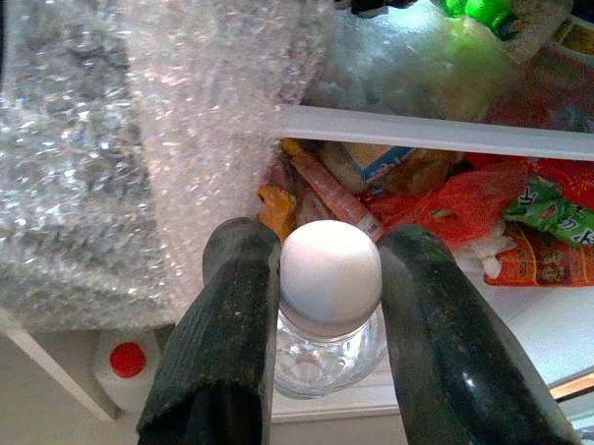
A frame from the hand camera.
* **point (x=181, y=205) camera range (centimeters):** 17.7
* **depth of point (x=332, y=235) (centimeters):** 9.5
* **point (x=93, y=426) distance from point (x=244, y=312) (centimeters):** 78.6
